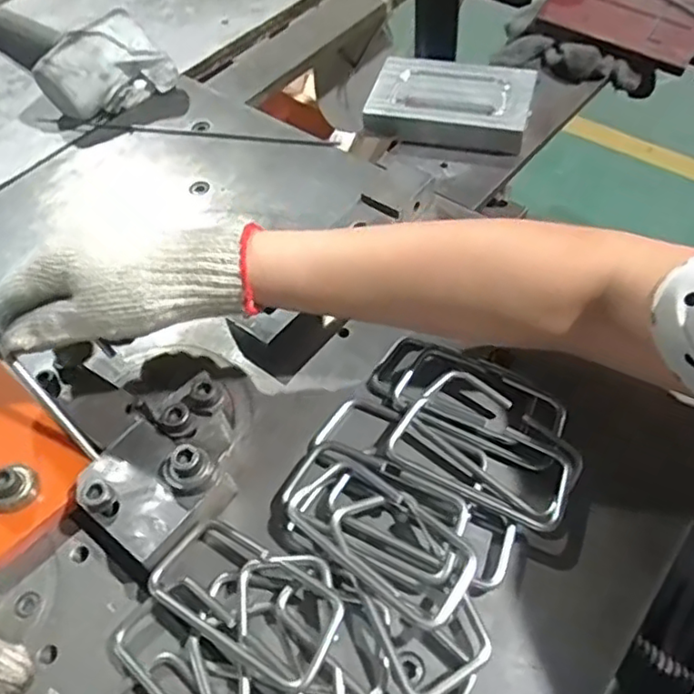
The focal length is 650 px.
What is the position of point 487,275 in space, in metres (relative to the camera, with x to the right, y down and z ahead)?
(0.079, -0.040, 0.361)

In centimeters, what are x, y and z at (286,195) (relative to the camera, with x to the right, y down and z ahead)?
(-5.2, -13.0, 55.6)

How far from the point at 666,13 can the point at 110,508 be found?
69.6 centimetres

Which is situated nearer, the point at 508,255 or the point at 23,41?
the point at 508,255

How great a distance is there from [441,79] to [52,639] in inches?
20.88

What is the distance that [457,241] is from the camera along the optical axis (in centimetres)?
35.9

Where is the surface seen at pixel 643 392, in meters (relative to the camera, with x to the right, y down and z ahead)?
(0.182, 0.028, 0.393)

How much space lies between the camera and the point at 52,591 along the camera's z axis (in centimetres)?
37.3

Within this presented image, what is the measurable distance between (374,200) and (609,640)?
1.098 ft

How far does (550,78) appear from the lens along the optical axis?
618 millimetres

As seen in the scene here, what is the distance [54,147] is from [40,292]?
0.31m

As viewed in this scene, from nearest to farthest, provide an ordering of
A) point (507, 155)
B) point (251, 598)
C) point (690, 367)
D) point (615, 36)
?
point (690, 367)
point (251, 598)
point (507, 155)
point (615, 36)

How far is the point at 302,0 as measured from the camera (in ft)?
2.58

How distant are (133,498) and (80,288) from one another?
120mm

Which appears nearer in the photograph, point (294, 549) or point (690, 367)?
point (690, 367)

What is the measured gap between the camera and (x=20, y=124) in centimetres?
65.0

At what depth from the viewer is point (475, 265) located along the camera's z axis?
14.17 inches

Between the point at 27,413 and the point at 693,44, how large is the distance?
68.3 cm

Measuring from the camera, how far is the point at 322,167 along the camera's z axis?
571 mm

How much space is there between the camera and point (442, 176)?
0.56m

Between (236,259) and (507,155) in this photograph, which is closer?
(236,259)

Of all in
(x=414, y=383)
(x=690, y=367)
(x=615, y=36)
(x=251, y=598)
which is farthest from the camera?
(x=615, y=36)

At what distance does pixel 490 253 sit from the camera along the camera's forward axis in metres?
0.36
